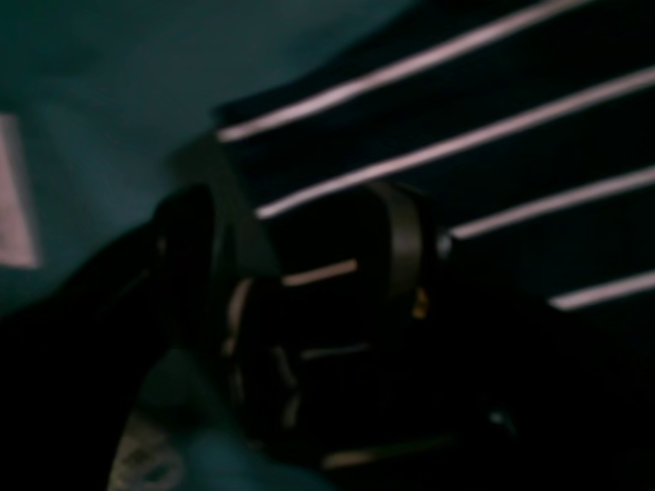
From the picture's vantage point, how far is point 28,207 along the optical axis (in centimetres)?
15.2

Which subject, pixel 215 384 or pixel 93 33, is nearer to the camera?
pixel 93 33

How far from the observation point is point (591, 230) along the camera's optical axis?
130 millimetres

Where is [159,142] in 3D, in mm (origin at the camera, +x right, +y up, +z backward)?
(-63, 39, -135)

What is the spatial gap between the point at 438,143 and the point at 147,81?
102 millimetres

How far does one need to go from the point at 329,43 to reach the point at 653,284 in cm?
13.5

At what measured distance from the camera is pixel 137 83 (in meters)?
0.127

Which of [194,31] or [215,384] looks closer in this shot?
[194,31]

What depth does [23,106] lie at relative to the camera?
13.5cm

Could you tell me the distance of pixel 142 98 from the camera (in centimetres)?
12.9

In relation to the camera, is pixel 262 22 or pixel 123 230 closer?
pixel 262 22

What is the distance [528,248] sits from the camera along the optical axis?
132 millimetres

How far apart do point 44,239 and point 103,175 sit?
4.8cm

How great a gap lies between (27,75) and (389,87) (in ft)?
0.438

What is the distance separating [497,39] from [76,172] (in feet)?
0.515

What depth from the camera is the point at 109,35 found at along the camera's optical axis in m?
0.122

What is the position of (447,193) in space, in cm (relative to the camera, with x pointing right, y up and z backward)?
(4.1, 1.8, -13.0)

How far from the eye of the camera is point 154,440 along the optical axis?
7.81 inches

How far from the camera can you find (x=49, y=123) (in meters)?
0.136

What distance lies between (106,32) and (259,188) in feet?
0.244

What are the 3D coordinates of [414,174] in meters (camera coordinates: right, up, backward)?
(0.029, 0.024, -0.129)
